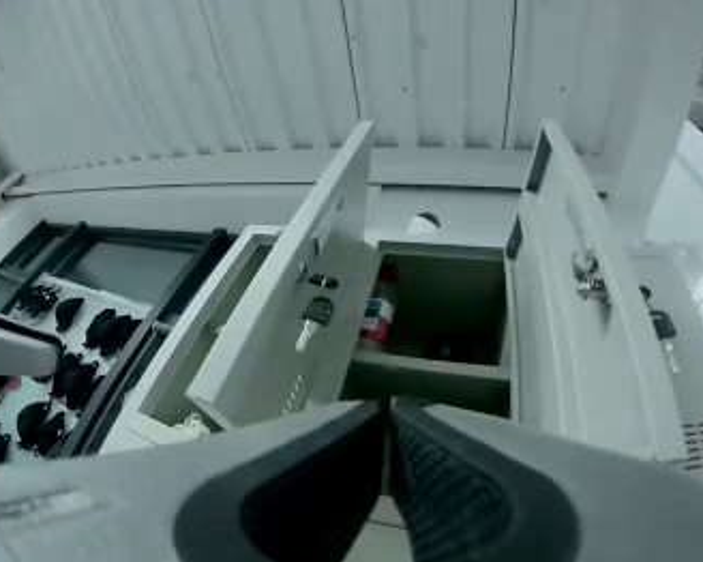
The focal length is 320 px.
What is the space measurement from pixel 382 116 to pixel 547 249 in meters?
1.372

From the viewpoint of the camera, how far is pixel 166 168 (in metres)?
2.039

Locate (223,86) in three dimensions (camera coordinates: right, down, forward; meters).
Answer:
(-0.733, -1.056, 1.562)

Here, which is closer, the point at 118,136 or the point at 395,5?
the point at 395,5

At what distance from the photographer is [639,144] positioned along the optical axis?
0.945 meters

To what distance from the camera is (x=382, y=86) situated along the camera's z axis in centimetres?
136.1

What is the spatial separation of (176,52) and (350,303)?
188.8 cm

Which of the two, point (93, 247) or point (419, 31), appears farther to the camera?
point (93, 247)

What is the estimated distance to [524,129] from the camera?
4.291ft

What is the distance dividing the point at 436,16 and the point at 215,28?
43.69 inches

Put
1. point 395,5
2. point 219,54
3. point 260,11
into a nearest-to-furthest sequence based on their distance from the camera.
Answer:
point 395,5, point 260,11, point 219,54

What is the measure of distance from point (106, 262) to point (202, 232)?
100.8 cm

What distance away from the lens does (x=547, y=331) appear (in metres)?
0.301

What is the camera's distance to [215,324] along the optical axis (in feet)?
2.035

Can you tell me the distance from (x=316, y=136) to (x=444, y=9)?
36.44 inches

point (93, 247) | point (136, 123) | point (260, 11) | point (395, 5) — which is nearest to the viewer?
point (395, 5)

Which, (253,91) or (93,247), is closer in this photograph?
(253,91)

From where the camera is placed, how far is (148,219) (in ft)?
7.214

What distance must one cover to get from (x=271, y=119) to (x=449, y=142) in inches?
38.95

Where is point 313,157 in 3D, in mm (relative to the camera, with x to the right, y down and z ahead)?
(-215, -673, 1696)

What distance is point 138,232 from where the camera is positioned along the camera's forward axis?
7.616 feet

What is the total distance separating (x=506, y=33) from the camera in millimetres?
1012

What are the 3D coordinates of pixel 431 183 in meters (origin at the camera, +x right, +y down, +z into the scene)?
(0.385, -0.467, 1.475)
